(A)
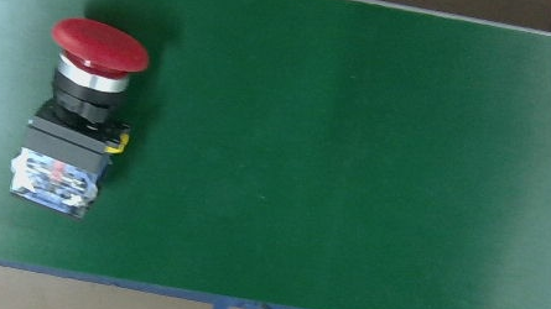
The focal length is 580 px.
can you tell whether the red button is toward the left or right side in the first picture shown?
left
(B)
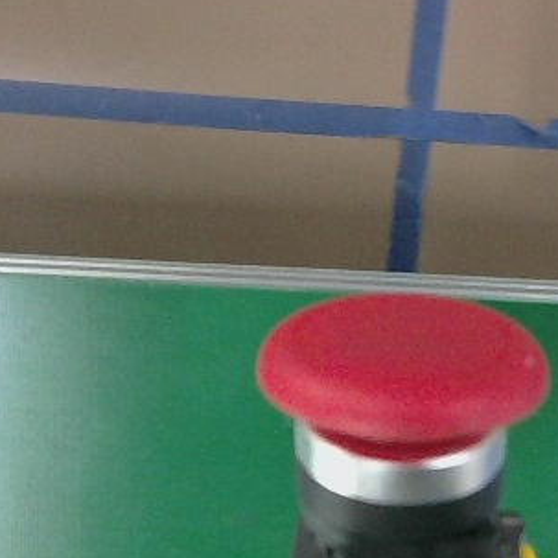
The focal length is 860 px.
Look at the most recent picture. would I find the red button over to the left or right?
right
